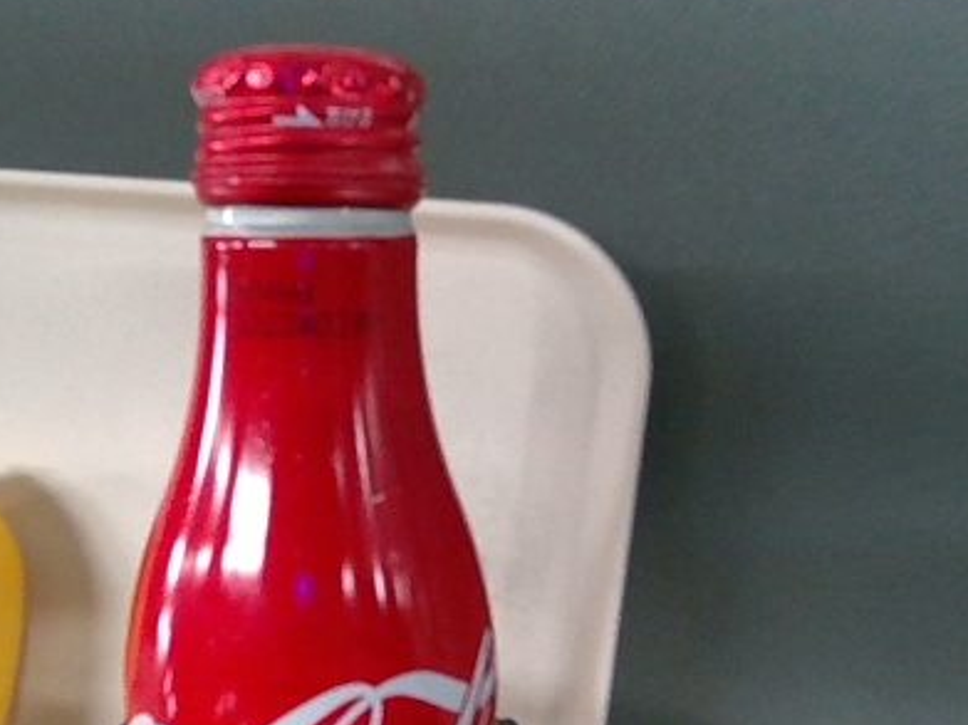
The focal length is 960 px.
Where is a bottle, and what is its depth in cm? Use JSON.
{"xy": [310, 654], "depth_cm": 10.7}
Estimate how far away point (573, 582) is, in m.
0.215
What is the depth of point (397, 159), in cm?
11.1
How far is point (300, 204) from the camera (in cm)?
10.7
